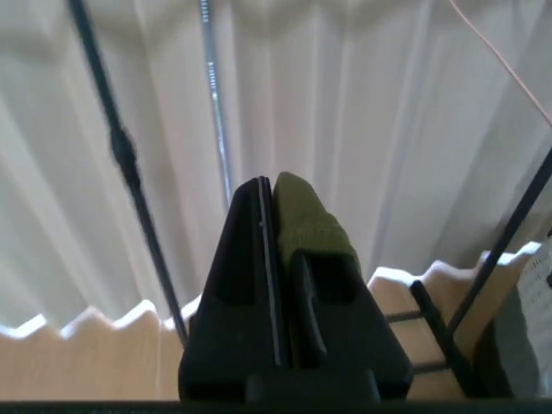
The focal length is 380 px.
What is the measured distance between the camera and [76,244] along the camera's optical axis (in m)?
0.95

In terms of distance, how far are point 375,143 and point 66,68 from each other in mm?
677

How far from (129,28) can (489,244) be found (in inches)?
47.73

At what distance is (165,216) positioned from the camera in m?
0.98

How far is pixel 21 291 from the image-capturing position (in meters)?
1.06

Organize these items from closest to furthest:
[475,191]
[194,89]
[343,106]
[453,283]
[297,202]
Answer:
[297,202], [194,89], [343,106], [475,191], [453,283]

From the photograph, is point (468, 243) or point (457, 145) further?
point (468, 243)

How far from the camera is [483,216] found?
46.39 inches

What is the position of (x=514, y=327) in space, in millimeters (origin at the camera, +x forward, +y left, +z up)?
(935, -561, -284)

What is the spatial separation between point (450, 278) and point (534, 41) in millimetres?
796

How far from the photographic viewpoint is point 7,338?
47.02 inches

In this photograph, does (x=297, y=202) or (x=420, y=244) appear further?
(x=420, y=244)

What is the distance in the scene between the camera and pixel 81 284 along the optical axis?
114.3 centimetres

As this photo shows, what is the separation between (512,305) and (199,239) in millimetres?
812

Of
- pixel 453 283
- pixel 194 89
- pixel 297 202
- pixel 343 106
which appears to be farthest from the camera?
pixel 453 283

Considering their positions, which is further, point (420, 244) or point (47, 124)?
point (420, 244)

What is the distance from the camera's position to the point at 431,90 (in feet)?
2.85

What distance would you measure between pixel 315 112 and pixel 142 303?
34.34 inches

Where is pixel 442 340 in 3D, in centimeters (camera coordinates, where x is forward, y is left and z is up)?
(117.5, -49.8, -40.3)

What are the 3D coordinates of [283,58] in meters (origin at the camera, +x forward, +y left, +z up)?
(0.740, -0.014, 0.292)

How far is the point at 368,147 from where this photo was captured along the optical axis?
92.6 cm

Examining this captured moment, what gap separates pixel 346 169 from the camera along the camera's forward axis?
38.40 inches

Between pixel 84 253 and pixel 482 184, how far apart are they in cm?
109.7
